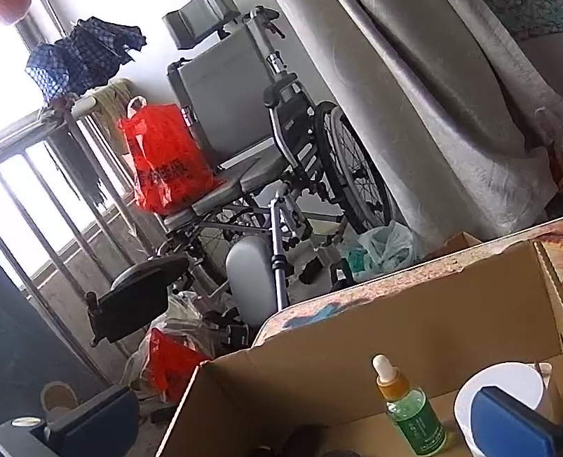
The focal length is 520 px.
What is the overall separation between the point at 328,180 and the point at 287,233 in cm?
32.2

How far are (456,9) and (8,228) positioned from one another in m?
1.495

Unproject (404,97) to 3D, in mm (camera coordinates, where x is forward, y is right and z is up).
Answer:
(1338, 321, 352)

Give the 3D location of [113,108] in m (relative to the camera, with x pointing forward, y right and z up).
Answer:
(2.156, -0.727, 0.527)

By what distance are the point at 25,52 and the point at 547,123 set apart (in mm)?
2176

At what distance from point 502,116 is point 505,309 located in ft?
3.658

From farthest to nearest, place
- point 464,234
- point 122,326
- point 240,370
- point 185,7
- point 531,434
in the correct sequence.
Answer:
point 185,7
point 464,234
point 122,326
point 240,370
point 531,434

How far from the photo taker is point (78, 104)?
203.1 cm

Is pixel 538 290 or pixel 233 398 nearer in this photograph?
pixel 538 290

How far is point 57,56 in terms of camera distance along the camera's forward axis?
1.466 m

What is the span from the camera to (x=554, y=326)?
378 mm

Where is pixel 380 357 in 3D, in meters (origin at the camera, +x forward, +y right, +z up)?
(0.362, 0.070, -0.092)

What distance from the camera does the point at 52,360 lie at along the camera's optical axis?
1.475 meters

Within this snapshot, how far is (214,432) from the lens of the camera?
1.457ft

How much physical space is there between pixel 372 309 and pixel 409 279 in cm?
24.2

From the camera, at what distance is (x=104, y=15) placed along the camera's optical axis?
210.0 centimetres

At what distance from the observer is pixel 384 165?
140.4 cm

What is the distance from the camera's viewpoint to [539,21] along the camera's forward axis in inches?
64.92

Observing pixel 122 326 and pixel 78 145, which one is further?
pixel 78 145

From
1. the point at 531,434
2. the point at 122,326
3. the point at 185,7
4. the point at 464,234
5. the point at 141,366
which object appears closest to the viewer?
the point at 531,434

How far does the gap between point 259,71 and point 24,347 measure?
3.946 feet

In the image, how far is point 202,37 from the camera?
197.3 cm

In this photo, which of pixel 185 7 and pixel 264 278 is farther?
pixel 185 7
